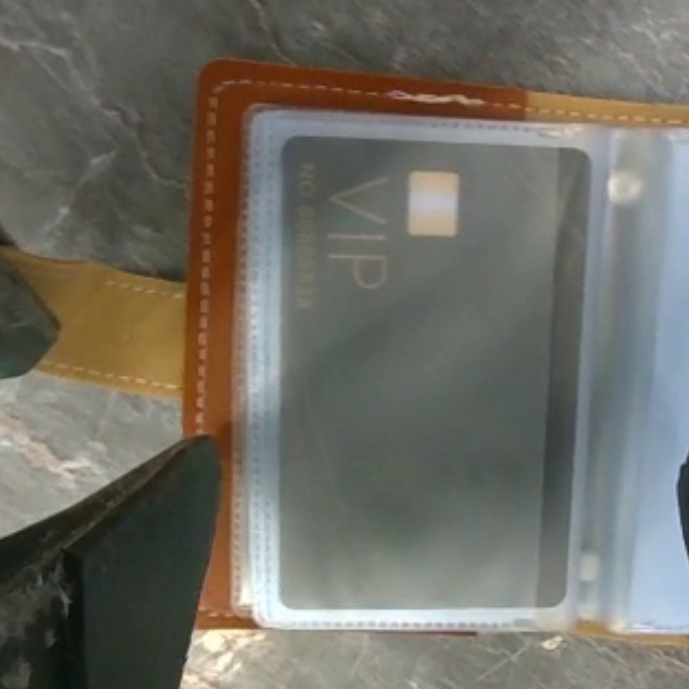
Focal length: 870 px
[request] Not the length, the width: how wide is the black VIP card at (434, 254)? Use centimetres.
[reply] 5 centimetres
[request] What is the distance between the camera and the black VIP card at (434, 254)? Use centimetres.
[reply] 15 centimetres
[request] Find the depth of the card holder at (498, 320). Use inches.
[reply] 6 inches
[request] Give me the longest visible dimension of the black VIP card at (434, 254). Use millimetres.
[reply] 87 millimetres
